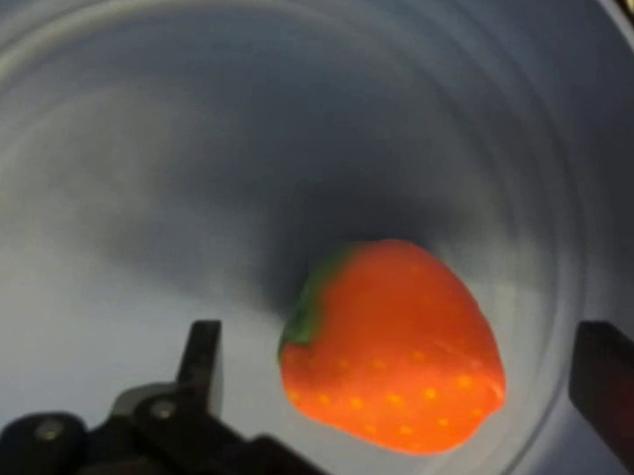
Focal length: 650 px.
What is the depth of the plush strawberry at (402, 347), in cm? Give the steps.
Physical span: about 5.3 cm
Opposite edges: (298, 304), (505, 391)
Span in pixels = sqrt((505 - 298)^2 + (391 - 304)^2) = 225 px
Depth = focal length * physical span / span in pixels = 650 * 5.3 / 225 = 15.3 cm
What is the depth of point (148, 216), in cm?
18.4
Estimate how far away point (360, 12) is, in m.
0.16
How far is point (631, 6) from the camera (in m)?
0.14
